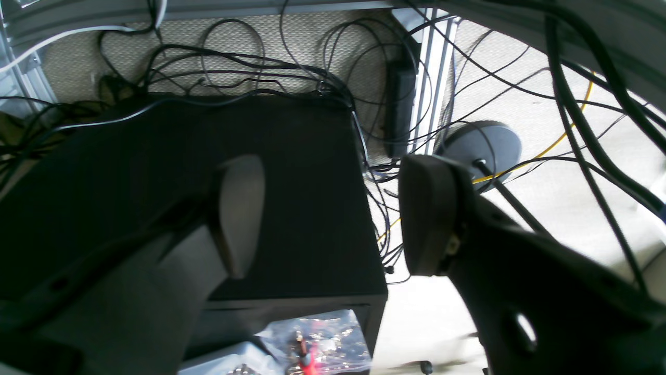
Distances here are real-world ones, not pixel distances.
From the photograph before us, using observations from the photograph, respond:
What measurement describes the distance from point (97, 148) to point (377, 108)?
0.513 m

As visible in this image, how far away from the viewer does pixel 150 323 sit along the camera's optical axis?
0.064 meters

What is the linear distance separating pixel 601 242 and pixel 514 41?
77.4 centimetres

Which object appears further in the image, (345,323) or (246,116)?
(246,116)

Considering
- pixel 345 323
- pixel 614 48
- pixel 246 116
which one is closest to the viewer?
pixel 614 48

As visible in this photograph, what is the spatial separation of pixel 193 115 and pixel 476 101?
60.2 cm

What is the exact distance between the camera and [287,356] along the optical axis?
12.01 inches

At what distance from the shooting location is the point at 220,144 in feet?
1.444

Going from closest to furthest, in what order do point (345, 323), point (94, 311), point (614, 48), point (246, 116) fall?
point (94, 311)
point (614, 48)
point (345, 323)
point (246, 116)

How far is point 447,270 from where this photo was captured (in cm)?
8.8

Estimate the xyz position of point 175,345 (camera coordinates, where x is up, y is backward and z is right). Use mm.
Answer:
(-39, -71, -41)

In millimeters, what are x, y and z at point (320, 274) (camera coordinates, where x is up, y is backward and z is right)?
(-77, -262, -17)

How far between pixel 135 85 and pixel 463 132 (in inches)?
29.19

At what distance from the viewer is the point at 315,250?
0.283 meters

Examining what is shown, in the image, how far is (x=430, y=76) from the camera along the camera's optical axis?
58.6cm

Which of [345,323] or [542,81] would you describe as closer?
[345,323]

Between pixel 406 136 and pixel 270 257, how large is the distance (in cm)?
46.9

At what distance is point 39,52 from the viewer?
55.2cm

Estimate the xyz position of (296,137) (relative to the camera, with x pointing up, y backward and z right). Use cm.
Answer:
(8.7, -46.4, -6.9)

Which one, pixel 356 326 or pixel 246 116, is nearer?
pixel 356 326

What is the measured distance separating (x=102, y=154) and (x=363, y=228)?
393 mm

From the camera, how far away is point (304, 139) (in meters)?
0.461

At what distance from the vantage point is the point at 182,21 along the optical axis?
53.3 centimetres
